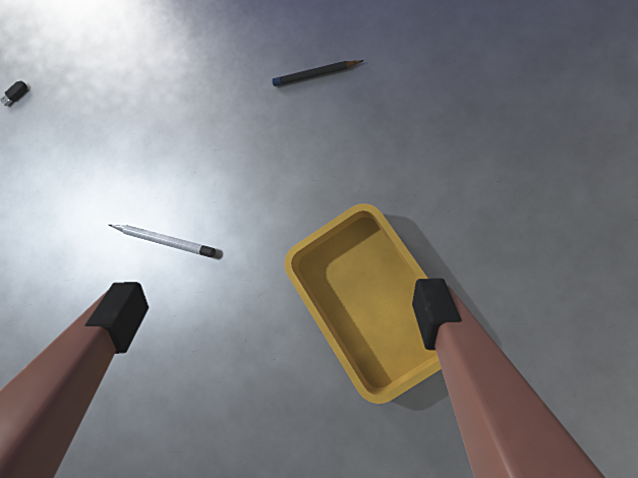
Q1. Say the depth of the tray at (364, 301). In centimeters, please. Round it. Spell it out.
A1. Forty-one centimetres.

Q2. Between the pen at (313, 72) and the marker at (166, 240), how far is it? In centimeters, please. Round it. Spell it out.
A2. Twenty-seven centimetres.

Q3. How much further from the camera does the USB stick at (13, 93) appear to be than the pen at (313, 72)? In centimeters, please. Round it. Spell it out.
A3. Eight centimetres.

Q4. What depth would a depth sensor at the camera report for the point at (326, 95)? In centimeters, please. Round it. Spell it out.
A4. Forty-six centimetres.

